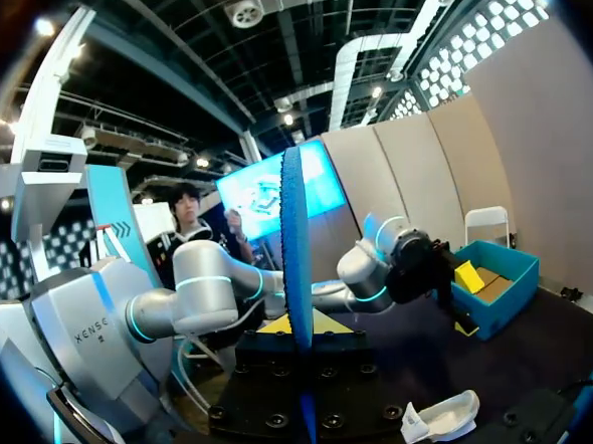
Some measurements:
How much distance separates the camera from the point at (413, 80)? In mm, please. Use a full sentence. From where the picture was taken, the point at (413, 80) is about 4424 millimeters away.
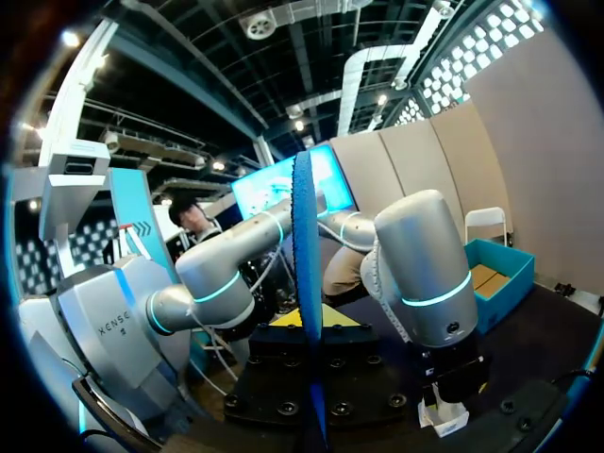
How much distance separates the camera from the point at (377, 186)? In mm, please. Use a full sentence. From where the picture was taken, the point at (377, 186) is about 2014 millimeters away.
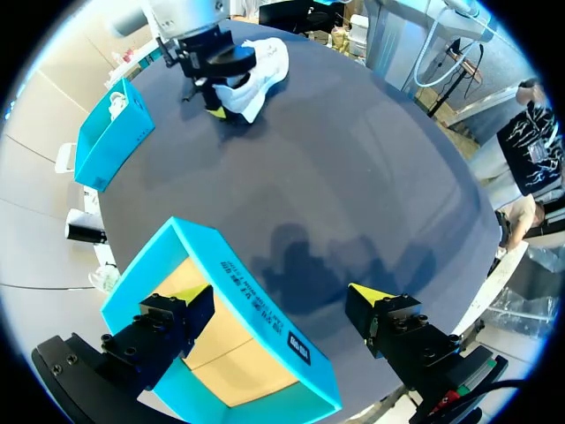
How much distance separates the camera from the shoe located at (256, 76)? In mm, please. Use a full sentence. From where the picture was taken, the shoe located at (256, 76) is about 309 millimeters away.
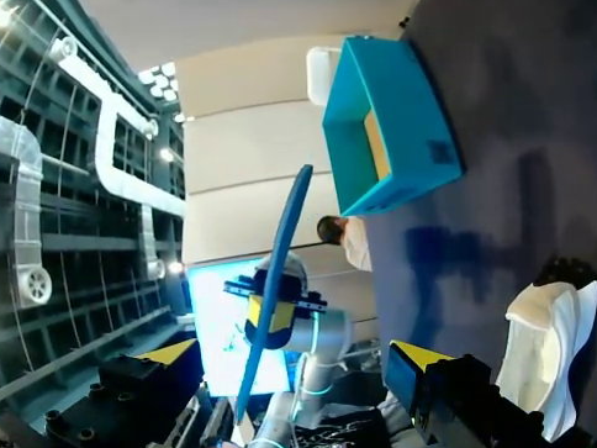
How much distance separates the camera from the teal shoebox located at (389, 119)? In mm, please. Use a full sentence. From where the picture was taken, the teal shoebox located at (389, 119) is about 367 millimeters away.
